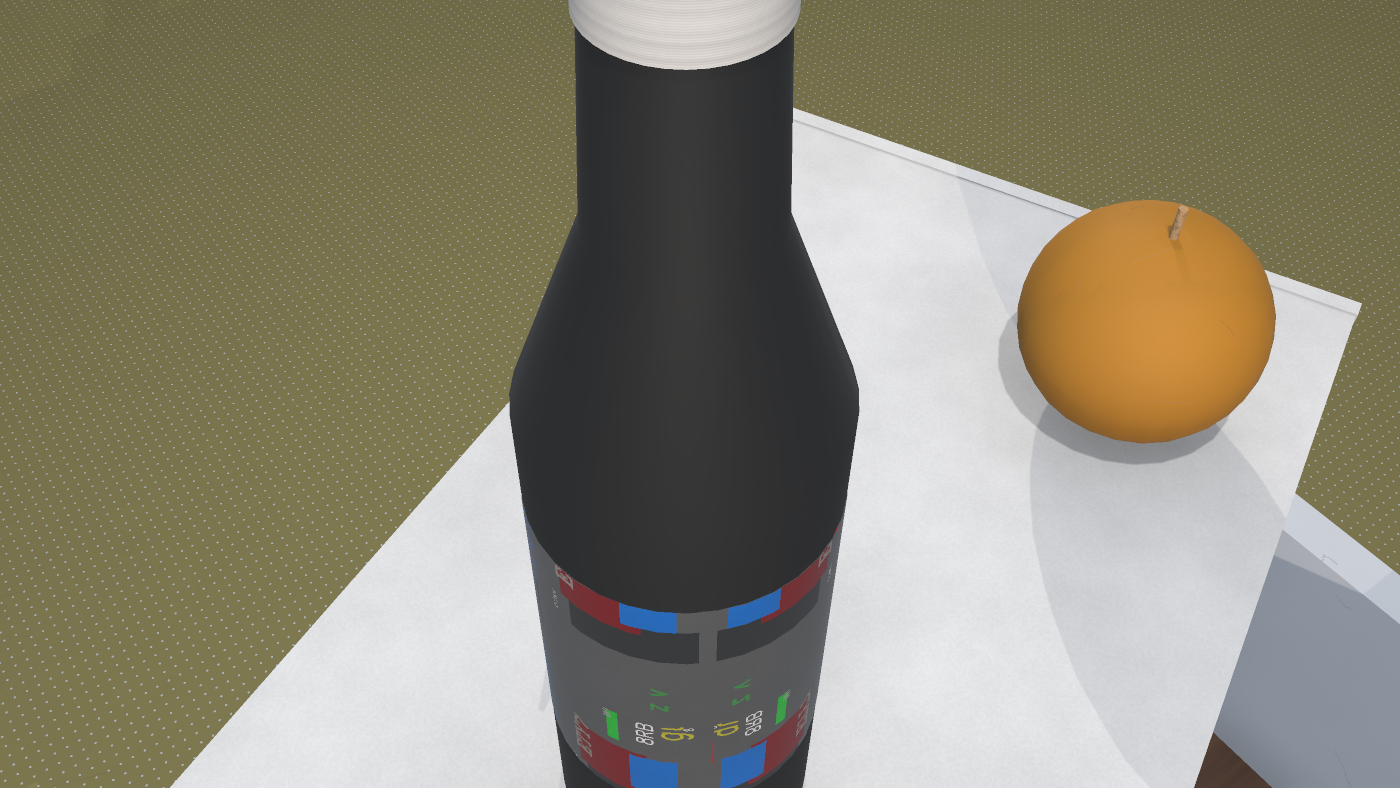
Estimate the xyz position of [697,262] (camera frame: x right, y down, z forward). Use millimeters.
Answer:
(0, -18, 188)

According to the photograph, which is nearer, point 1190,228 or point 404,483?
point 1190,228

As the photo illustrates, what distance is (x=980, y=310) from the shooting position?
0.440 meters

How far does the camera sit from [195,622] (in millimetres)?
1791

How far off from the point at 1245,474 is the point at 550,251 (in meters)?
1.942

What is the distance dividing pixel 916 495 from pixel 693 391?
0.666ft

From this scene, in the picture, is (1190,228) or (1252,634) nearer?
(1190,228)

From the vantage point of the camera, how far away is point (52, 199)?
235.2cm

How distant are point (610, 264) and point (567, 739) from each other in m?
0.137

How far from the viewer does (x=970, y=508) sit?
15.23 inches

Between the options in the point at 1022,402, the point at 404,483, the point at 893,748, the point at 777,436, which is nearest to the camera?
the point at 777,436

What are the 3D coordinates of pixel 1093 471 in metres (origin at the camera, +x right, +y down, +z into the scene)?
(0.116, 0.023, 0.396)

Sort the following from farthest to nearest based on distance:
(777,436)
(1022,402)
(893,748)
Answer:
(1022,402) → (893,748) → (777,436)

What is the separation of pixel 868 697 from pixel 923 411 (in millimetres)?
100

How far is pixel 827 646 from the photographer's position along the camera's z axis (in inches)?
14.03

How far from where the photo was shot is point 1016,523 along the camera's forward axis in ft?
1.258

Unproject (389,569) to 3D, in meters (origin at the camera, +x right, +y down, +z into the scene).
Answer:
(-0.086, 0.048, 0.371)

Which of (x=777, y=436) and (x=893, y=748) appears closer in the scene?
(x=777, y=436)

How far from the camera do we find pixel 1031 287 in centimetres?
38.6

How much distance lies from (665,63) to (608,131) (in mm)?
16

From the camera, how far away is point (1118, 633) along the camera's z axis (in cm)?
36.0

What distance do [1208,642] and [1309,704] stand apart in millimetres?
284

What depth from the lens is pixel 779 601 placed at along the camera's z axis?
0.235m
